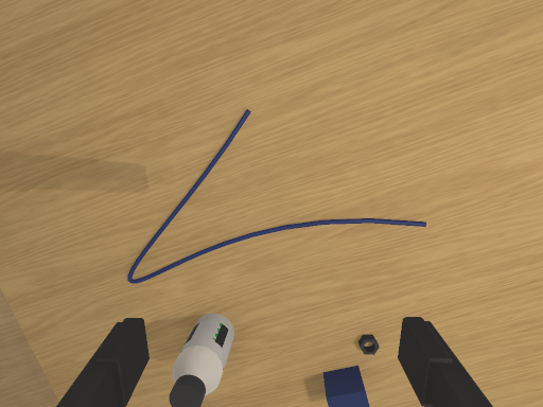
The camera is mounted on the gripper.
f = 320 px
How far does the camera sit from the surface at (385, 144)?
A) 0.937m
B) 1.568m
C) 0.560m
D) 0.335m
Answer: D
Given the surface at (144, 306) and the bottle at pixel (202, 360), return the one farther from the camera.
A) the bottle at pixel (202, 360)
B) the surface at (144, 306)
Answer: B
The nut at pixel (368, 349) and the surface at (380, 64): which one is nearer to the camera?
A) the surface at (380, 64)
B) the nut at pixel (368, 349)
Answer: A
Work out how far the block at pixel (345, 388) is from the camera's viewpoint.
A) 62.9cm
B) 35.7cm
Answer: B
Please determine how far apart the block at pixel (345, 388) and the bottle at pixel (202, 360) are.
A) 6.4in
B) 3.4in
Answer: A
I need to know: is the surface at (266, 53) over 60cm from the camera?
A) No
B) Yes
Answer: A
